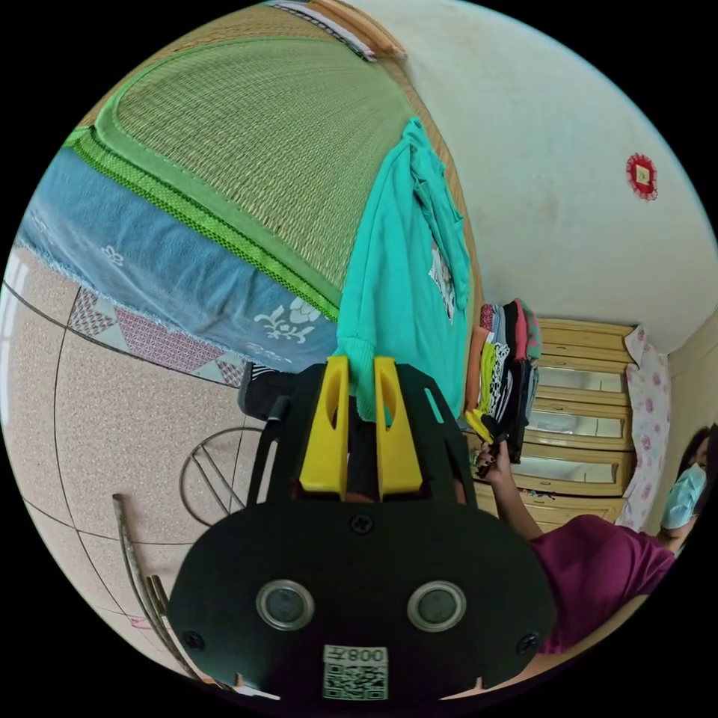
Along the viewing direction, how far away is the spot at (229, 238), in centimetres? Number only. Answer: 13.9
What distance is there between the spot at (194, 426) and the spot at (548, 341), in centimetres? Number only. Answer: 328.8
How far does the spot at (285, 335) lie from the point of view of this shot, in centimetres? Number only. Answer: 28.3
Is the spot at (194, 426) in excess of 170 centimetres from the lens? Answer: no
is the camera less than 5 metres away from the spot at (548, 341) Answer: yes
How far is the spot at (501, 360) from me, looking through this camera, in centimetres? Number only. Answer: 127.2
